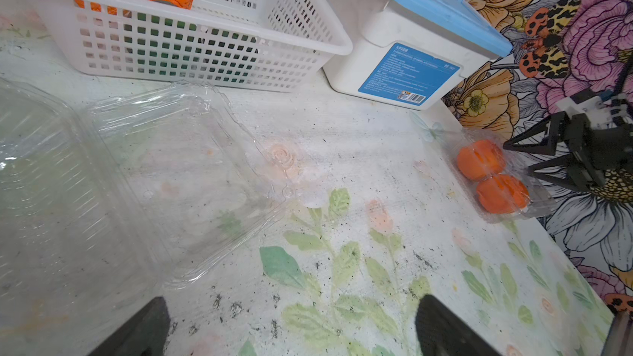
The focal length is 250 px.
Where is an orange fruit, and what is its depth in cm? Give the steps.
Position in the image: (481, 159)
Edge pixels: (474, 142), (486, 176)
Span in the image = sqrt((486 - 474)^2 + (176 - 142)^2) = 36 px
True span: about 6.3 cm
Depth = focal length * true span / span in the image = 250 * 6.3 / 36 = 43.8 cm
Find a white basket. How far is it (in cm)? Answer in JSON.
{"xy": [157, 47], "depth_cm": 25.6}
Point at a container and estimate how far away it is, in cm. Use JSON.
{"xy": [423, 39], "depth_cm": 39.8}
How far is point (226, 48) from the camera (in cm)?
28.0
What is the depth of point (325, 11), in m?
0.38
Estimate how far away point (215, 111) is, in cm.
31.1
